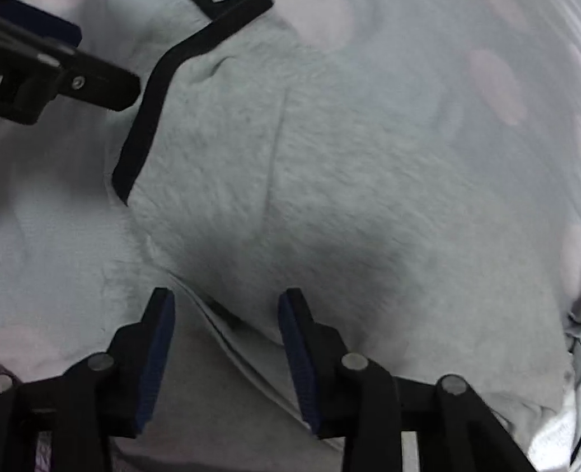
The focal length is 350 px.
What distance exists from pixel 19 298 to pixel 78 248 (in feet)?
0.16

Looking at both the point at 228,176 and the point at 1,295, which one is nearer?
the point at 228,176

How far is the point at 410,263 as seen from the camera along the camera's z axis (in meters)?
0.12

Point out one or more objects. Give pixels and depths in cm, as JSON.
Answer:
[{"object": "grey garment", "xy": [287, 177], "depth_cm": 11.8}]

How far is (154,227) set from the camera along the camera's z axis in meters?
0.13

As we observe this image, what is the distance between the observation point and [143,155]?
12.2cm

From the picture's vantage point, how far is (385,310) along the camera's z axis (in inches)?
4.66

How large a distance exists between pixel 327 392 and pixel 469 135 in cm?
21.9

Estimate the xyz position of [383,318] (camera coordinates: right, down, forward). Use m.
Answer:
(0.034, 0.030, 0.119)

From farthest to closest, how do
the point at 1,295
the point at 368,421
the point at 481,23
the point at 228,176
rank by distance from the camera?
1. the point at 481,23
2. the point at 1,295
3. the point at 228,176
4. the point at 368,421

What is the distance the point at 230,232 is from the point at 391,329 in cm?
6.8

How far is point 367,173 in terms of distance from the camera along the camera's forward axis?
119mm

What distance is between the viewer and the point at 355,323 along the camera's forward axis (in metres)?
0.12

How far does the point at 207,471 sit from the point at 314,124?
183mm

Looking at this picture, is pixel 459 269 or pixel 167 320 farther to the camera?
pixel 459 269

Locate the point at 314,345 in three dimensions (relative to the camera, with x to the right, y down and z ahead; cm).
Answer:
(0.7, 2.9, 8.8)

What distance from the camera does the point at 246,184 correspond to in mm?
118

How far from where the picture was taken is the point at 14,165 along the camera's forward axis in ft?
0.48
